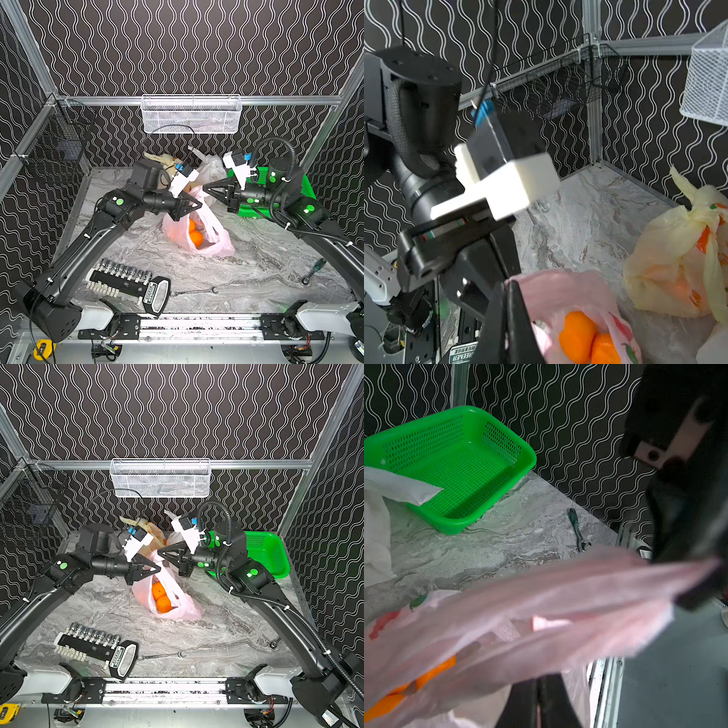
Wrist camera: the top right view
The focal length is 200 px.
Seen from the camera, which is farther off, the knot at x=697, y=214 or point x=501, y=57? Tell me briefly.

The farther one is point x=501, y=57.

Is the yellowish bag at x=678, y=261 out past 30 inches from the camera?

nope

How distant is point x=451, y=203 from the knot at x=697, y=214? Answer in inches. Tell me briefly.

I'd say 17.0 inches.

How far is point x=451, y=203 from me, looking through this camera? Answer in inches. Tell me briefly.

4.9 inches, roughly.

Which is the more faraway one, point x=635, y=128 or point x=664, y=326? Tell me briefly.

It's point x=635, y=128.

Can you tell how far point x=657, y=65 is from the camera? Answer in inches. Tell me briefly.

The camera is 23.1 inches from point x=657, y=65.

What's the z-distance of point x=684, y=339 from the camera? Answer in inches. Tell me briefly.

The depth is 17.2 inches.

